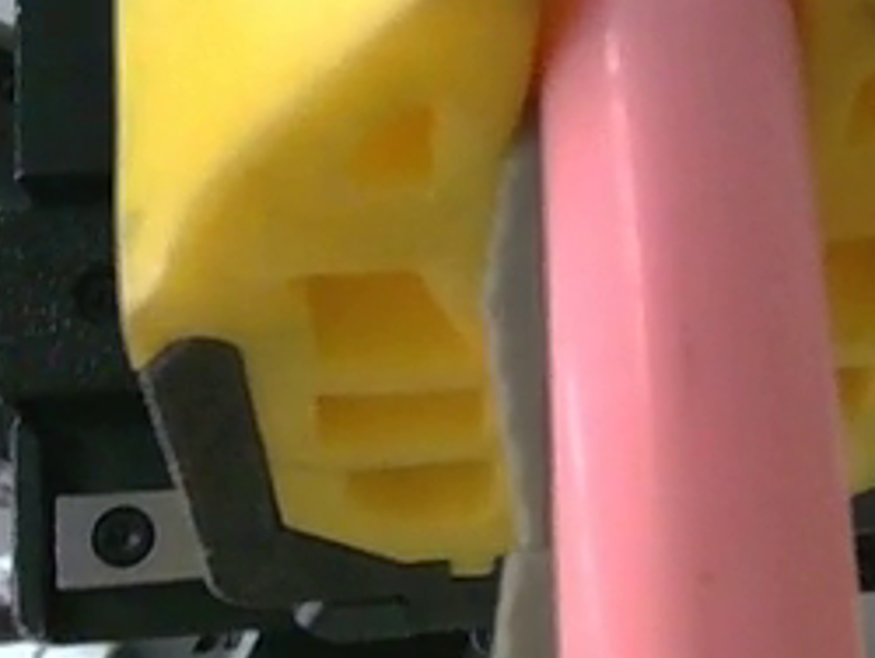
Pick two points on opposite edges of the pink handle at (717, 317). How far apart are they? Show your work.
True size ≈ 1.1 cm
Endpoints: (552, 323), (825, 314)
Apparent size = √((825 - 552)² + (323 - 314)²) = 273 px
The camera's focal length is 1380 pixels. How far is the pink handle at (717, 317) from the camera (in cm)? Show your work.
Depth = focal length · true size / apparent size = 1380 · 1.1 / 273 = 5.6 cm
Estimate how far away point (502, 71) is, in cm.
6.0
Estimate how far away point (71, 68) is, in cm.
13.2
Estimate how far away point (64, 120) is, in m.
0.131
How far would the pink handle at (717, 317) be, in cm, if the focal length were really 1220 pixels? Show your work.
Depth = focal length · true size / apparent size = 1220 · 1.1 / 273 = 4.9 cm
